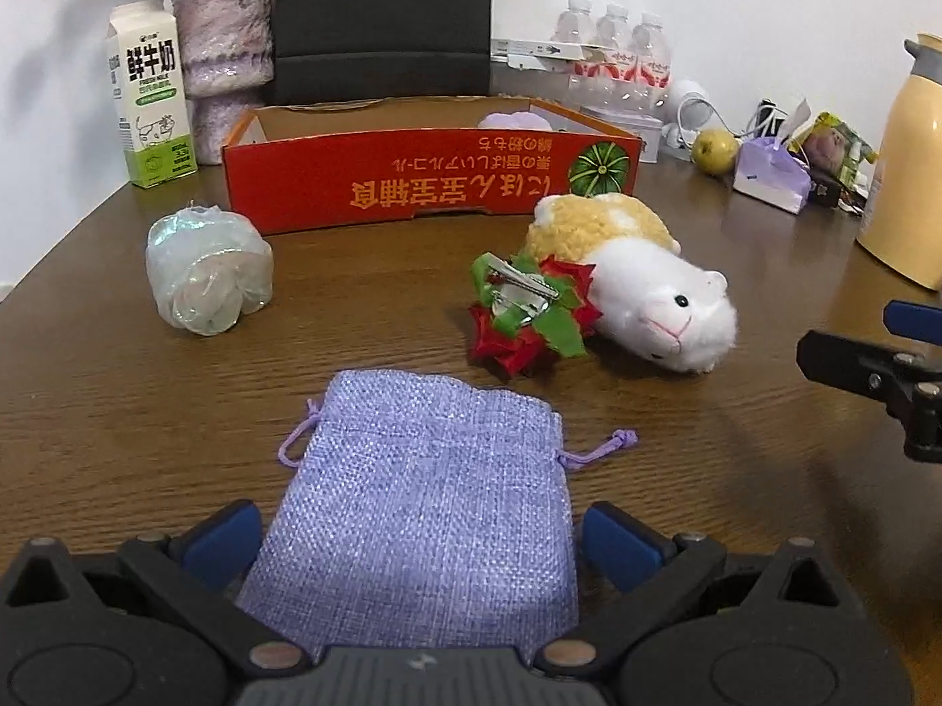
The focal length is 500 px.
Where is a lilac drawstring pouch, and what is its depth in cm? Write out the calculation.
Position in the image: (419, 509)
Opposite edges: (277, 512), (572, 513)
Size in the image = √((572 - 277)² + (513 - 512)²) = 295 px
Actual size ≈ 9.4 cm
Depth = focal length · actual size / size in the image = 500 · 9.4 / 295 = 15.9 cm
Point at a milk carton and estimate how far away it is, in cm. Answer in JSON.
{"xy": [147, 100], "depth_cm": 43.9}
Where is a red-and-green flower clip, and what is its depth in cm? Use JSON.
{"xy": [527, 315], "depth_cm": 20.4}
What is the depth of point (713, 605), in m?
0.082
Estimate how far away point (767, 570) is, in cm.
7.5
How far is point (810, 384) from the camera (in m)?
0.219
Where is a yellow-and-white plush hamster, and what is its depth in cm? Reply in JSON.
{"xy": [635, 274], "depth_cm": 20.5}
